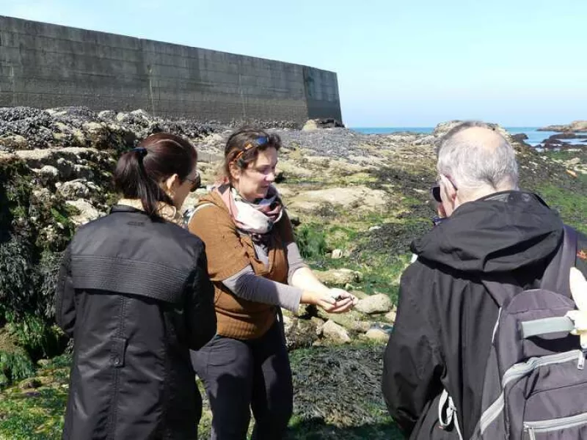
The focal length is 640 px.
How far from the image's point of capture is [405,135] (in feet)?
91.8

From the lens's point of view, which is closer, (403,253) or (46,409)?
(46,409)

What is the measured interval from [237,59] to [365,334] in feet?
71.8

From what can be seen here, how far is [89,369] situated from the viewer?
91.5 inches

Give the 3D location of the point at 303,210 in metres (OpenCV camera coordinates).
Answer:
(0.17, -0.17, 11.22)

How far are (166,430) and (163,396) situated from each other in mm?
137

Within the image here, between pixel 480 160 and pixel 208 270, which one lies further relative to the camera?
pixel 208 270

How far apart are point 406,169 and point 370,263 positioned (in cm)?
903

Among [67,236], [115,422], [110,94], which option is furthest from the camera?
[110,94]

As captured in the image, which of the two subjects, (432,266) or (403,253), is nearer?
(432,266)

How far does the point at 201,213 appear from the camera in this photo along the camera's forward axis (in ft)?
9.93

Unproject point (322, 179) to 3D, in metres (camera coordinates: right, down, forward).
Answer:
(0.63, -0.88, 13.81)

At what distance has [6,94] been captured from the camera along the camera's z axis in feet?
52.7

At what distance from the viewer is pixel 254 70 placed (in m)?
27.7

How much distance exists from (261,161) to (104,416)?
137 cm

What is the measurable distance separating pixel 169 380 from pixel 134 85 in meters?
19.3

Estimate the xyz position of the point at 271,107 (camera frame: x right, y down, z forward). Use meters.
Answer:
(-1.02, -5.12, 29.05)

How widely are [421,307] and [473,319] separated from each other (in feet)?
0.54

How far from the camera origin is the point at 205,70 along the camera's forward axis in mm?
24094

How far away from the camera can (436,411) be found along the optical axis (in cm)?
212

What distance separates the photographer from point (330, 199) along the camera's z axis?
469 inches

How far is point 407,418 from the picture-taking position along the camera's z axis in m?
2.22

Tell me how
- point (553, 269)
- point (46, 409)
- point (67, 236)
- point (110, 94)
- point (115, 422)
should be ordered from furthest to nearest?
point (110, 94)
point (67, 236)
point (46, 409)
point (115, 422)
point (553, 269)
